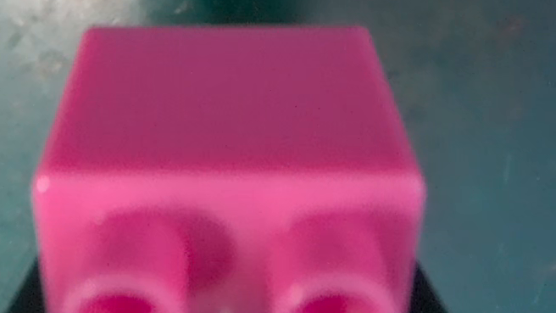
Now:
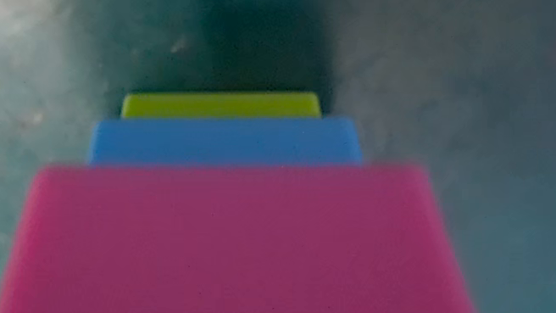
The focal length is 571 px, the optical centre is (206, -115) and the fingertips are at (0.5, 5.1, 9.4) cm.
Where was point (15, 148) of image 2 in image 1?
[36, 92]
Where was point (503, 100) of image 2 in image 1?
[455, 73]
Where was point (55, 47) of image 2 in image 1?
[77, 3]
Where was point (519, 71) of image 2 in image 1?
[470, 48]
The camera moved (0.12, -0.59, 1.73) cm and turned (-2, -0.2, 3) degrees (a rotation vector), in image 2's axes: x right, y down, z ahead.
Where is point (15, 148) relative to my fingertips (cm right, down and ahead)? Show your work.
Match in image 1: (36, 92)
Lens distortion: small
Corrected for the turn = (36, 92) rotated by (2, 0.2, -3) degrees = (51, 78)
Shift in y = 78 - 148 = -70 px
Pixels from centre = 78 - (-115) = 193 px
Depth = (focal length · move down - pixels from centre · move ahead) / shift = (571 · (-0.59) - 193 · 1.73) / (-70) = (-336.89 - 333.89) / (-70) = -670.78 / (-70) = 9.6 cm
Right of the camera ≈ -3.2 cm
Down from the camera ≈ 4.1 cm
From the fingertips = (right, down, depth) - fingertips = (-3.2, 4.1, 9.6) - (0.5, 5.1, 9.4) = (-3.7, -1.0, 0.2) cm
Would closing now pinch that exact spot? maybe
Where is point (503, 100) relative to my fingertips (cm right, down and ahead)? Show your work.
Match in image 1: (455, 73)
Lens distortion: small
Corrected for the turn = (455, 73) rotated by (2, 0.2, -3) degrees = (464, 38)
Shift in y = 38 - 100 = -62 px
Pixels from centre = 38 - (-115) = 153 px
Depth = (focal length · move down - pixels from centre · move ahead) / shift = (571 · (-0.59) - 153 · 1.73) / (-62) = (-336.89 - 264.69) / (-62) = -601.58 / (-62) = 9.7 cm
Right of the camera ≈ 5.1 cm
Down from the camera ≈ 3.4 cm
From the fingertips = (right, down, depth) - fingertips = (5.1, 3.4, 9.7) - (0.5, 5.1, 9.4) = (4.6, -1.7, 0.3) cm
Would closing now pinch that exact spot? maybe
